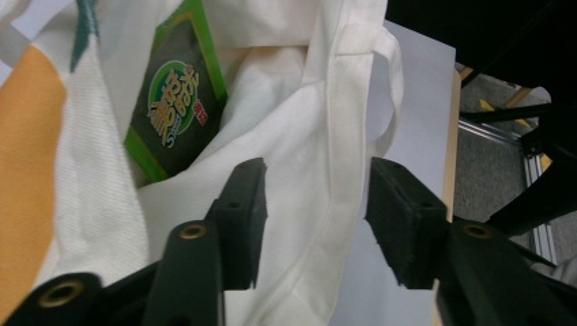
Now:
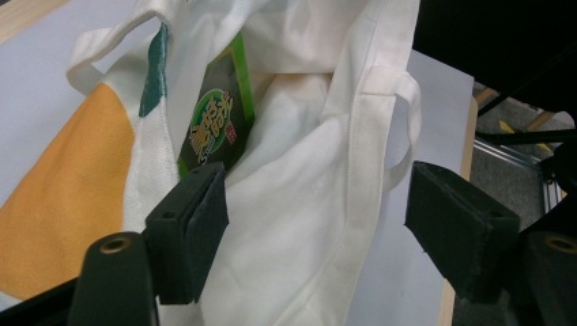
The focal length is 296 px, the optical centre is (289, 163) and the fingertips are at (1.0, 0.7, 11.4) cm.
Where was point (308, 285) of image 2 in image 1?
[293, 269]
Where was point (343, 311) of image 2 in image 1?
[333, 293]
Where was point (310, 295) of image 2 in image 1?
[297, 279]
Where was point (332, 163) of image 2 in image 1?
[312, 135]
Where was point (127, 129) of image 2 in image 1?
[60, 95]
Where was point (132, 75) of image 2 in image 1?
[65, 35]
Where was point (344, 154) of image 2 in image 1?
[324, 124]
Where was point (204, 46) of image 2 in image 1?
[152, 1]
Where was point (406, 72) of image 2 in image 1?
[383, 27]
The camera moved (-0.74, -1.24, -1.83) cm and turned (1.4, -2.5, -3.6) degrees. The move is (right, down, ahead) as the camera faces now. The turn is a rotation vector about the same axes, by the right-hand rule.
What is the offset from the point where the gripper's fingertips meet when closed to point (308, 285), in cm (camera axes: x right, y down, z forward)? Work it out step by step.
In image 1: (293, 269)
Lens distortion: small
Corrected for the turn = (293, 269) rotated by (-1.4, 2.5, 3.6) degrees = (299, 278)
Disparity in x = 299 - 308 = -9 px, too small to triangulate
Estimated depth: about 21.0 cm
Right of the camera: about 1.4 cm
Down from the camera: about 8.8 cm
Offset = (right, down, depth) - fingertips = (1.4, 8.8, 21.0) - (1.0, 0.7, 11.4) = (0.4, 8.1, 9.6) cm
Between the fingers? no
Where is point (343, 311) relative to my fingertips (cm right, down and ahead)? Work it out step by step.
In image 1: (333, 293)
Lens distortion: small
Corrected for the turn = (333, 293) rotated by (-1.4, 2.5, 3.6) degrees = (338, 306)
Disparity in x = 338 - 343 = -5 px, too small to triangulate
Estimated depth: about 18.4 cm
Right of the camera = (x - centre x) * depth / focal length = (343 - 289) * 18.4 / 296 = 3.4 cm
Down from the camera = (y - centre y) * depth / focal length = (311 - 163) * 18.4 / 296 = 9.2 cm
Offset = (right, down, depth) - fingertips = (3.4, 9.2, 18.4) - (1.0, 0.7, 11.4) = (2.4, 8.5, 7.0) cm
Between the fingers? no
